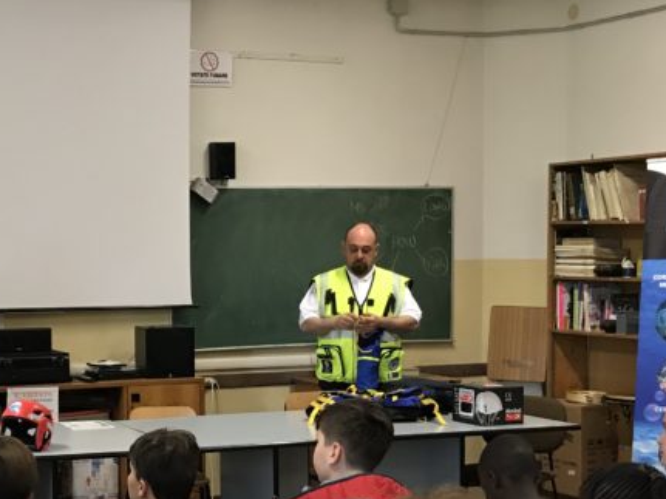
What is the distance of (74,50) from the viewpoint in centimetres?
747

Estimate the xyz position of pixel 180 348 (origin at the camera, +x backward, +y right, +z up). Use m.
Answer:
(-7.47, -0.91, -0.59)

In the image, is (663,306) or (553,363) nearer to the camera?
(663,306)

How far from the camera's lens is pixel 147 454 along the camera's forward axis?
3391mm

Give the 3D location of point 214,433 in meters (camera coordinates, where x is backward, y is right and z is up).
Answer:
(-5.41, -0.51, -0.80)

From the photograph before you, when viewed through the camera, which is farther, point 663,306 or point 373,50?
point 373,50

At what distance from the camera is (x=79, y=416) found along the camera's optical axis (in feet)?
23.5

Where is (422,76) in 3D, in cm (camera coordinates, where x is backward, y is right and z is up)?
(-887, 60, 118)

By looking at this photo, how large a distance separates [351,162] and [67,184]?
2089 millimetres

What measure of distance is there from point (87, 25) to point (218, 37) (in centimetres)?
96

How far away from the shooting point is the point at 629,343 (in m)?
8.48

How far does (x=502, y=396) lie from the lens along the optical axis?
19.6ft

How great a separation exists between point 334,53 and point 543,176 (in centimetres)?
168

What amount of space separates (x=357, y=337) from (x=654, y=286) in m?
1.48

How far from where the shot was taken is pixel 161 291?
7.80 metres

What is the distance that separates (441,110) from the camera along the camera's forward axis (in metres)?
8.95

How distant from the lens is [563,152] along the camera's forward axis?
8.91 meters

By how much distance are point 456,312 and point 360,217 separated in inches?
40.5

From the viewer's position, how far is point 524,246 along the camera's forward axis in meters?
8.95

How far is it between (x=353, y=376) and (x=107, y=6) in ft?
9.18

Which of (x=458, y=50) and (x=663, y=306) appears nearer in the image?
(x=663, y=306)
